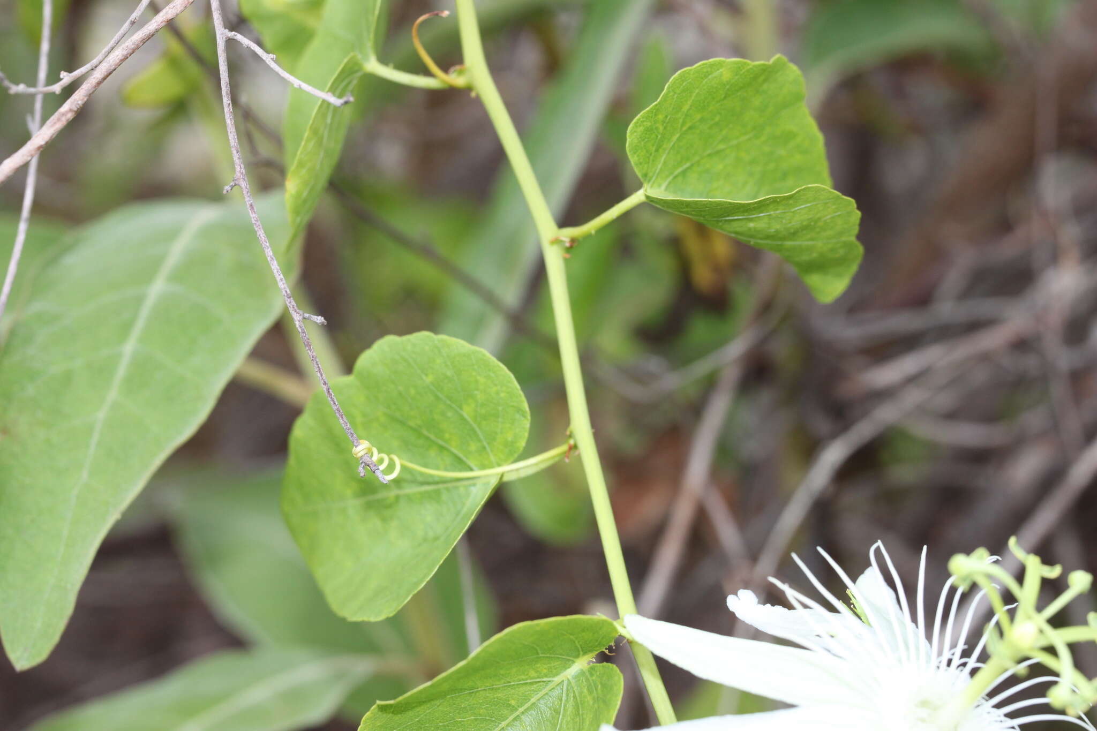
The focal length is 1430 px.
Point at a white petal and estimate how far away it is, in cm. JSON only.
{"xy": [751, 663], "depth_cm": 19.3}
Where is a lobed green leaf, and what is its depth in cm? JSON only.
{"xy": [414, 505], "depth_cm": 21.8}
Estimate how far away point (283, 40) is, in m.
0.272
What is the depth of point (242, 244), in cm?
28.6
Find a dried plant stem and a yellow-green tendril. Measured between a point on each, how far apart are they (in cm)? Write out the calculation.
Dried plant stem: pixel (286, 74), depth ≈ 21.2 cm
Yellow-green tendril: pixel (467, 475), depth ≈ 21.1 cm
Gap across the image ≈ 6.5 cm
Depth gap = 21.2 - 21.1 = 0.1 cm
Distance = sqrt(gap across the image^2 + depth gap^2) = sqrt(6.5^2 + 0.1^2) = 6.5 cm
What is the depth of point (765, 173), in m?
0.231
